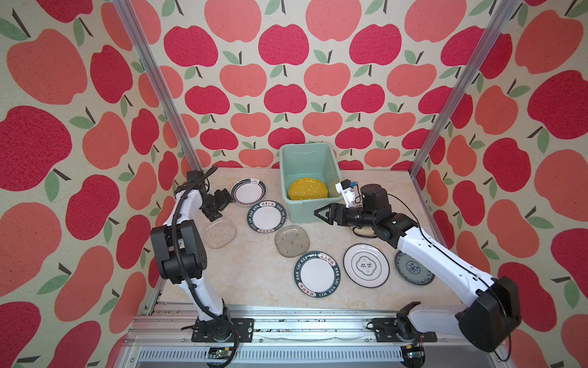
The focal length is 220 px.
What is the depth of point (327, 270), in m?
0.881
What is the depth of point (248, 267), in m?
0.898
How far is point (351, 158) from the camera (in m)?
1.210
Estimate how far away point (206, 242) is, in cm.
96.0
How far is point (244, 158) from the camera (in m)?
1.205
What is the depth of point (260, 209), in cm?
106.7
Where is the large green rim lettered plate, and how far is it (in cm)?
(317, 274), 87.1 cm
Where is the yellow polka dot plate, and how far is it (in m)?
(302, 189), 1.141 m
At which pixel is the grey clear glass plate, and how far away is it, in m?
(291, 240), 0.974 m
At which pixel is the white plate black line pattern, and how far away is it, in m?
(366, 265), 0.895 m
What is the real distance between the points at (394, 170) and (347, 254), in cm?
61.8
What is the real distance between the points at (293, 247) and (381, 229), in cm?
45.9
